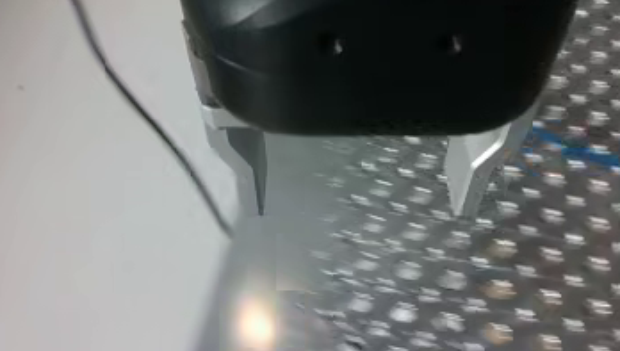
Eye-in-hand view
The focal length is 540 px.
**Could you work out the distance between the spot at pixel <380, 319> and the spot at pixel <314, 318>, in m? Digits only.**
0.031

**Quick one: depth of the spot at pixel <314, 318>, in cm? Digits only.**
25.2

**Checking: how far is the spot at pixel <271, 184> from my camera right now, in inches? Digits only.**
11.3

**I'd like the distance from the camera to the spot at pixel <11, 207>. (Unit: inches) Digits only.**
12.1

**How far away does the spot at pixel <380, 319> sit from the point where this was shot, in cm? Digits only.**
24.7

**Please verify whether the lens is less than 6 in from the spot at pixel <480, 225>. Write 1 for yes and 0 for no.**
0

